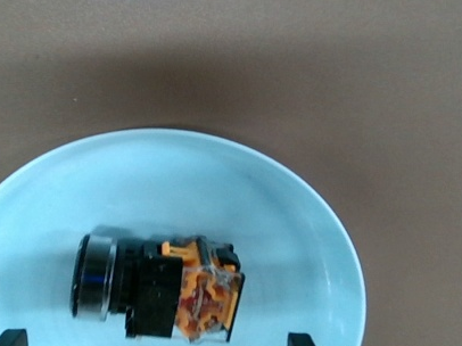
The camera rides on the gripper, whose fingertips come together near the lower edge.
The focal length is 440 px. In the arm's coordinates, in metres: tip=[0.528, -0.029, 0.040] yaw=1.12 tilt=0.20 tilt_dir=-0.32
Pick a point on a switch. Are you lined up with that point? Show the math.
Switch: at (156, 293)
Where the gripper would land: (162, 315)
Offset right in the image ≈ -0.002 m
Offset up in the image ≈ 0.010 m
Image right, in the arm's axes = (cos(yaw), sin(yaw)) = (cos(1.12), sin(1.12)) = (0.436, 0.900)
Image up, in the arm's axes = (-sin(yaw), cos(yaw)) = (-0.900, 0.436)
Move = offset right · image right + offset up · image up = -0.002 · (0.436, 0.900) + 0.010 · (-0.900, 0.436) = (-0.010, 0.003) m
New position = tip + move = (0.528, -0.029) + (-0.010, 0.003) = (0.518, -0.026) m
Distance to move = √((-0.010)² + 0.003²) = 0.010 m
Lined up (within 0.02 m)? 0.010 < 0.02, so yes
